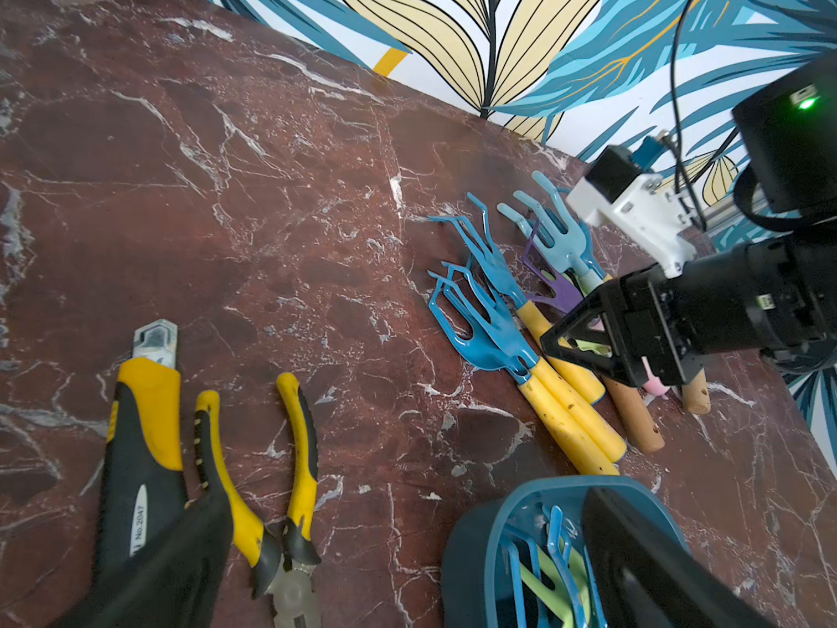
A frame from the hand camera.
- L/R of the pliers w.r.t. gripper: Left
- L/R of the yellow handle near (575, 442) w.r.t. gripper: Right
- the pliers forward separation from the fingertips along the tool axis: 2 inches
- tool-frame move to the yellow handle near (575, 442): 5 inches right, then 6 inches down, then 6 inches forward
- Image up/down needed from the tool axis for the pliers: Down
